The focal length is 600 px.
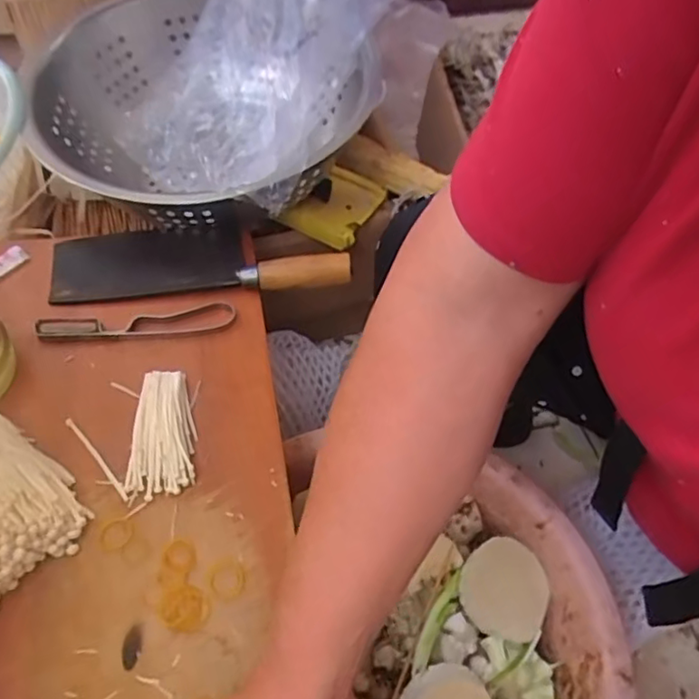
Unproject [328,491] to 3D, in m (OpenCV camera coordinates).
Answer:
(-0.011, 0.071, 0.303)

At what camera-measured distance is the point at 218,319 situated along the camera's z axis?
0.537 meters

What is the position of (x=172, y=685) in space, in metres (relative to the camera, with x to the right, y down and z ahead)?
(-0.110, 0.209, 0.375)

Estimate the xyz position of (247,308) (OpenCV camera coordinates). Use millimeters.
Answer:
(-92, -37, 548)

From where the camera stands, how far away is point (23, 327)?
0.515 metres

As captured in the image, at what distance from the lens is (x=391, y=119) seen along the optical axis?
44.23 inches

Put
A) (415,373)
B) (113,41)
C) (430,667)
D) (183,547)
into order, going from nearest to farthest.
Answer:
(415,373), (183,547), (430,667), (113,41)

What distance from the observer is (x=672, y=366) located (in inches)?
8.60

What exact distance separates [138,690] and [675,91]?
1.364 feet

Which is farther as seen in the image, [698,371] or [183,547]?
[183,547]

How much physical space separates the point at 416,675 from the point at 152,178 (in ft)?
1.942

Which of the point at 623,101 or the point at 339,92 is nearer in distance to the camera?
the point at 623,101

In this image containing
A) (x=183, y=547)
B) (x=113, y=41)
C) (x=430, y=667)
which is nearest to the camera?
(x=183, y=547)

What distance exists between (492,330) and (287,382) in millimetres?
433

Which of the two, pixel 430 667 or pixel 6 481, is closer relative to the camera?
pixel 6 481

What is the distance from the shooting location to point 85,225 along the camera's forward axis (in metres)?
0.700

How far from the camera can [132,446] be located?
45.5 cm

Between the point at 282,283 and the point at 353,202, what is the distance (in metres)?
0.194

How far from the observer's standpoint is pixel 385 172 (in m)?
0.722

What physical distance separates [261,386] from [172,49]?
492mm

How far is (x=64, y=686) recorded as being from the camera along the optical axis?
1.212 ft

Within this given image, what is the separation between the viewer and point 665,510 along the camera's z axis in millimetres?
373

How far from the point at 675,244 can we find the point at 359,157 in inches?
22.06
